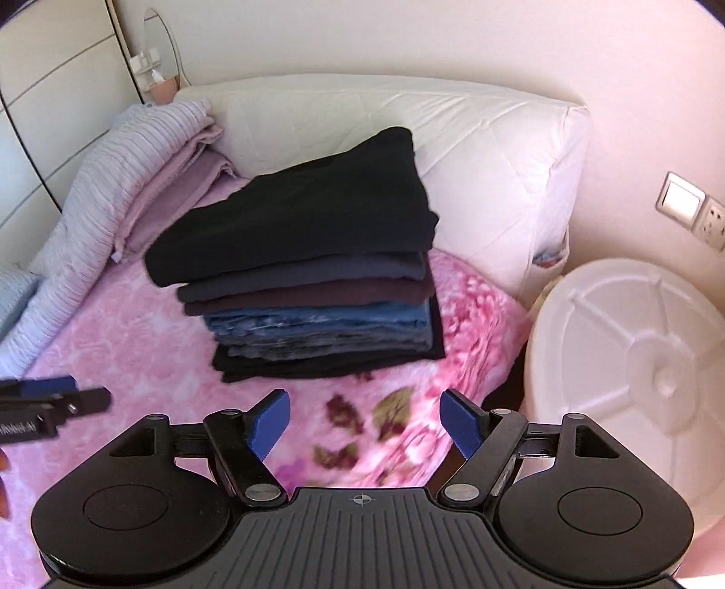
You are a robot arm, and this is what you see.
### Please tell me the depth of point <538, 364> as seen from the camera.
The depth is 43.3 centimeters.

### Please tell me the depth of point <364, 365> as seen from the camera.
The depth is 49.0 centimeters.

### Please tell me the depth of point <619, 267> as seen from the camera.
The depth is 51.9 centimeters.

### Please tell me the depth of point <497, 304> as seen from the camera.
The depth is 56.7 centimeters.

